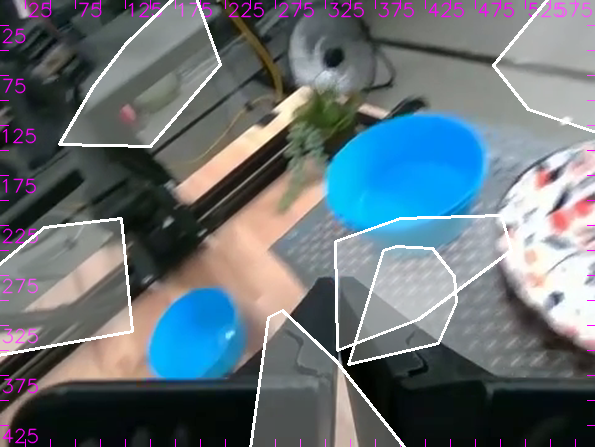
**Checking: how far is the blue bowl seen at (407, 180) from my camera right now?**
0.35 m.

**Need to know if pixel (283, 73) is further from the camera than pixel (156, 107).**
No.

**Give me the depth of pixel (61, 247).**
2.54 m.

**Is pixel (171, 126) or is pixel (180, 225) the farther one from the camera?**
Pixel (171, 126).

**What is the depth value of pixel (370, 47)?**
2.07 m.

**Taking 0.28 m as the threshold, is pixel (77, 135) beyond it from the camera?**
Yes.

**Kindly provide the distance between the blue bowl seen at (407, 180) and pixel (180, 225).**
0.39 m.

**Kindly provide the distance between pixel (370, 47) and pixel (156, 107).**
2.09 m.

